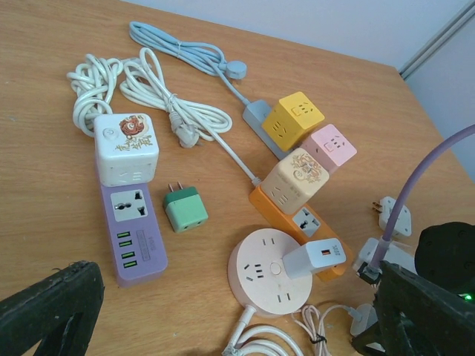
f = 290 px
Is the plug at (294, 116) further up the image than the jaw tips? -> Yes.
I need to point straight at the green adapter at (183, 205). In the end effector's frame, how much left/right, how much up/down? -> The alignment correction needed for the green adapter at (183, 205) in the end effector's frame is 2.6 in left and 4.3 in down.
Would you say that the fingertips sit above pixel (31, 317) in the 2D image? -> Yes.
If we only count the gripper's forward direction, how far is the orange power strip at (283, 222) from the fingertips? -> 9.9 in from the fingertips.
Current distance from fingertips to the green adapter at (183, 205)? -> Around 10.0 in to the green adapter at (183, 205).
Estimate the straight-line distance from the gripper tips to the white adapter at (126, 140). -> Estimated at 8.9 in.
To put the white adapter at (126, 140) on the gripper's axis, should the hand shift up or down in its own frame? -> In the gripper frame, the vertical direction toward the white adapter at (126, 140) is down.
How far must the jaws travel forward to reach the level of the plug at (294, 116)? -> About 13.3 in.
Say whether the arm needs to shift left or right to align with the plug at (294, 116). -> My answer: right.
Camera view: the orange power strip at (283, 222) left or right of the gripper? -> That's right.
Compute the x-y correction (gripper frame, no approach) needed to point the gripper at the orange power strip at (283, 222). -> Move the gripper 2.3 in right and 6.0 in down.
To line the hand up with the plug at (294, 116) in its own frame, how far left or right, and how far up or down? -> To line the gripper up with the plug at (294, 116) in its own frame, it should move 3.1 in right and 1.3 in down.
